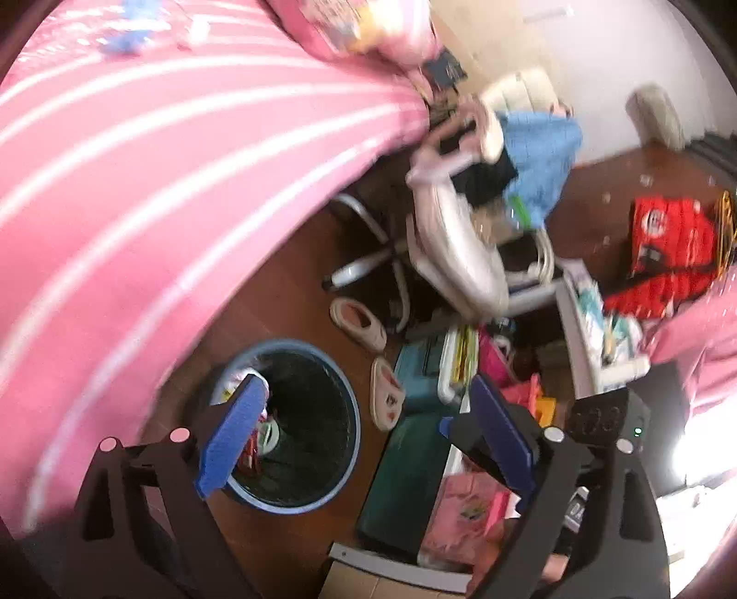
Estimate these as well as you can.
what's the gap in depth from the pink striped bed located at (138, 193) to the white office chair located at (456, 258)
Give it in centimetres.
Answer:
53.7 centimeters
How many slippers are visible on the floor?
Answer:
Two slippers are visible on the floor.
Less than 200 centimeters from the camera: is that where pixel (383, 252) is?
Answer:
yes
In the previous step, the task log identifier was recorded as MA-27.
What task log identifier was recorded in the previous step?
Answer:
The recorded task log identifier was MA-27.
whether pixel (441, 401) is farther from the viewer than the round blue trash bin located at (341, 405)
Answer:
yes
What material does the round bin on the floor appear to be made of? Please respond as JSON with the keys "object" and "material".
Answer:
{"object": "round bin", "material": "plastic"}
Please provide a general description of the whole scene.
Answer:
The scene shows a cluttered bedroom viewed from above, with a striped bed on the left and a round bin on the floor beside it. A white chair draped with clothing stands near a desk crowded with assorted items on the right. The dark jaws of a gripper with blue pads are visible along the lower edge.
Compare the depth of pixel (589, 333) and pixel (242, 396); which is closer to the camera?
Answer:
pixel (242, 396)
